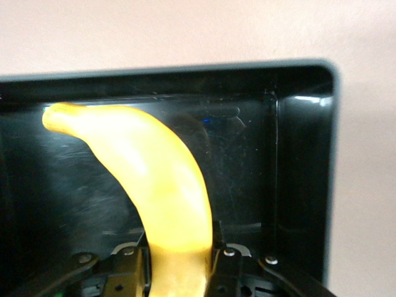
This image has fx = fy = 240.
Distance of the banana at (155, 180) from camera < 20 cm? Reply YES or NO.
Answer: YES
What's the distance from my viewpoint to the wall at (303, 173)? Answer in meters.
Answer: Estimated at 0.197 m.
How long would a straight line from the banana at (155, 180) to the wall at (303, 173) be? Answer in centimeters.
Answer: Roughly 13.8 cm.
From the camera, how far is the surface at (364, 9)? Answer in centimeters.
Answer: Approximately 21.4 cm.
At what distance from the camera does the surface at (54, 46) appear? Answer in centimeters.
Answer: That's 23.5 cm.
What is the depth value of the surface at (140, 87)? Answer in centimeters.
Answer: Around 19.6 cm.
